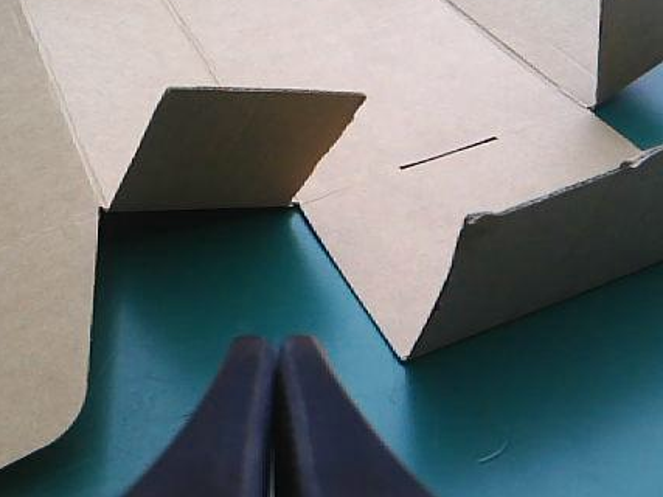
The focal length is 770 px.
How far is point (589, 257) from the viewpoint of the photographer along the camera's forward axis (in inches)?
12.52

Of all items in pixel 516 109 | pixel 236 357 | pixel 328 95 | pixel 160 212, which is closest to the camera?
pixel 236 357

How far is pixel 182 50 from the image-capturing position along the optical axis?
0.475 m

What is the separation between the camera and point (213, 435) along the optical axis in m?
0.089

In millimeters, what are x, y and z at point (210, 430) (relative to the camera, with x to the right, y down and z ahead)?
(-14, 21, 90)

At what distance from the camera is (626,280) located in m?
0.359

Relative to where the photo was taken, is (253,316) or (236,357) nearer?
(236,357)

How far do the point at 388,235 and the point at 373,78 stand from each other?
0.132 meters

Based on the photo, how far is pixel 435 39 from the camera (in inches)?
19.39

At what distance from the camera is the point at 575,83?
1.521 ft

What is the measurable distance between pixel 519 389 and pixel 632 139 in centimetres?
18.5

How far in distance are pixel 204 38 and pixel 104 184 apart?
15.7 centimetres

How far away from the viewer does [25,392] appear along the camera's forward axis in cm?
29.2

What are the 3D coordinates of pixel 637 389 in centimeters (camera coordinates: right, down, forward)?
(11.9, 5.4, 32.0)

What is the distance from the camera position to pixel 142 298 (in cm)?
33.6

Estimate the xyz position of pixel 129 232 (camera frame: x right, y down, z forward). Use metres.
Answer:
(-0.097, -0.008, 0.363)

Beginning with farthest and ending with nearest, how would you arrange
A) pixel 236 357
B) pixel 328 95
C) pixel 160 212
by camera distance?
1. pixel 160 212
2. pixel 328 95
3. pixel 236 357

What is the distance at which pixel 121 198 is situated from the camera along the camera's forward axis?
0.334 metres

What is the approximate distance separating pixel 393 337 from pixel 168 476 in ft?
0.828

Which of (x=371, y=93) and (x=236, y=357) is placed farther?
(x=371, y=93)

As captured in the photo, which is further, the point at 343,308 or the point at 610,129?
the point at 610,129

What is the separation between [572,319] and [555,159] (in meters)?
0.105

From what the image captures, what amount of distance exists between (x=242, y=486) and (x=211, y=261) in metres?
0.278
